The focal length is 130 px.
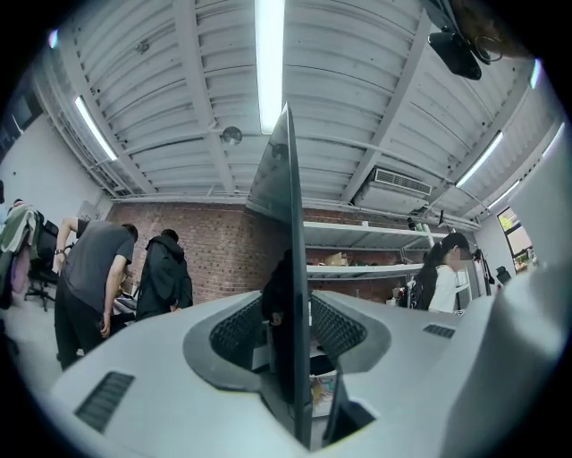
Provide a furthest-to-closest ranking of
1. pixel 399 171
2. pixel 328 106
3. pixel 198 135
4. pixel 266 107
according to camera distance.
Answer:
pixel 399 171
pixel 198 135
pixel 328 106
pixel 266 107

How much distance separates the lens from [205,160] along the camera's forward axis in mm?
1777

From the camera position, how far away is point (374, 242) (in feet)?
5.38

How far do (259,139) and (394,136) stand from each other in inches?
68.67

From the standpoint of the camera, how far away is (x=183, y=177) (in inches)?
81.17

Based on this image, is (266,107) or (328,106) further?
(328,106)

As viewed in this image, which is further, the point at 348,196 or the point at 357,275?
the point at 348,196

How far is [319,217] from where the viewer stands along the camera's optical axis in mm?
2093

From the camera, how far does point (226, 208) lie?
6.783 feet

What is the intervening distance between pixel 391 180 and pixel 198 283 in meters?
2.99

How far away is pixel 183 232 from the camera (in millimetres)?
1831

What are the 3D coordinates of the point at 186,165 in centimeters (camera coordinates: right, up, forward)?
(-167.4, 102.9, 181.7)

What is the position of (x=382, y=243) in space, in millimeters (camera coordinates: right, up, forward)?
(1327, -236, 1657)

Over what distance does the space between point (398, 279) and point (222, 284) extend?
2.54m

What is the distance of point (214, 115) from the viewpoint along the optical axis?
1.19m

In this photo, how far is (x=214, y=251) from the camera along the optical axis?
173.4cm

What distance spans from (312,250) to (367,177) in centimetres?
135.1
